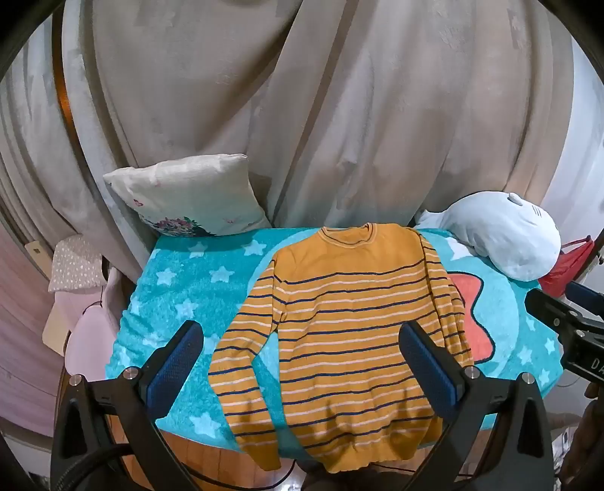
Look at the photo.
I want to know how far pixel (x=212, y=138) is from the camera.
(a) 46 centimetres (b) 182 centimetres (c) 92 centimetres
a
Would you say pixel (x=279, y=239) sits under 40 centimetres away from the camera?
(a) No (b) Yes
a
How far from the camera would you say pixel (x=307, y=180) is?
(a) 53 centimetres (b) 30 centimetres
a
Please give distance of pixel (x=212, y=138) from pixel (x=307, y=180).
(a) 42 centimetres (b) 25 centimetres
b
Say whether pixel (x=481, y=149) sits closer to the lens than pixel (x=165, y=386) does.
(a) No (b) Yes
a
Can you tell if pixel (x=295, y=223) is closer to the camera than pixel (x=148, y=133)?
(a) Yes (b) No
b
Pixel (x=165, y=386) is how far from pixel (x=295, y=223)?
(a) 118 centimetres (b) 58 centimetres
b
